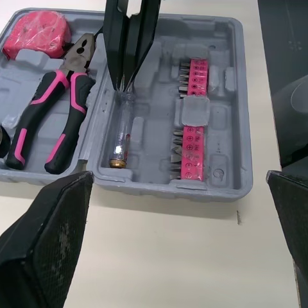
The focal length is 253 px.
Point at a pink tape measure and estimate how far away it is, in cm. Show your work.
Position in the image: (32, 39)
Edge pixels: (9, 35), (70, 34)
Span in the image = sqrt((70 - 9)^2 + (35 - 34)^2) = 61 px
True span ≈ 6.0 cm
Distance from the camera = focal length * true span / span in the image = 253 * 6.0 / 61 = 24.9 cm
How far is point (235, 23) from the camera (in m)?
0.253
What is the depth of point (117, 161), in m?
0.189
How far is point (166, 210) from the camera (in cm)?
18.8
